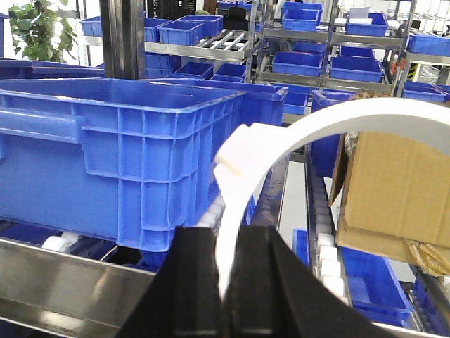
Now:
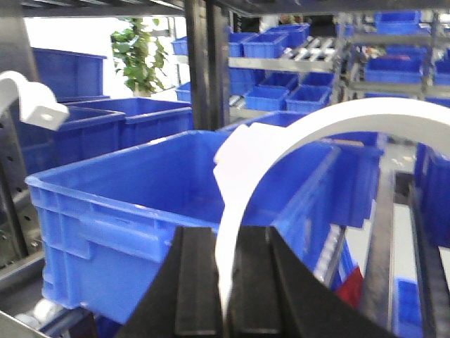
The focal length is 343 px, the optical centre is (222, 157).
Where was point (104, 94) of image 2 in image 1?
[4, 56]
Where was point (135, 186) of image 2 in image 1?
hidden
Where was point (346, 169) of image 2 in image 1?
[250, 112]
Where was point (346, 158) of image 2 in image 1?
[250, 105]
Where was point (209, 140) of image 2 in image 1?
[124, 87]
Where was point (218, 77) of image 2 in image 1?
[132, 37]
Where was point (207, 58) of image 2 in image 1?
[120, 17]
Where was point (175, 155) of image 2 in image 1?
[88, 97]
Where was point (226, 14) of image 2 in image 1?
out of view
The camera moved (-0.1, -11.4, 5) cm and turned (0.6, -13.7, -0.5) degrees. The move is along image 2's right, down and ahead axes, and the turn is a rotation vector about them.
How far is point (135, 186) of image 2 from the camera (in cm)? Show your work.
Same point in image 1: hidden, so can't triangulate
Estimated depth ≈ 60.4 cm
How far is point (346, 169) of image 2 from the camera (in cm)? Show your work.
Same point in image 1: (250, 112)
Lens distortion: small
Corrected for the turn = (250, 112) rotated by (-0.6, 13.7, 0.5) degrees = (336, 114)
Shift in y = 114 - 169 = -55 px
Pixels from centre = 114 - 157 = -43 px
Depth = (focal length · move down - pixels from centre · move ahead) / shift = (343 · (-11.4) - (-43) · 5) / (-55) = (-3910.2 - (-215)) / (-55) = -3695.2 / (-55) = 67.2 cm
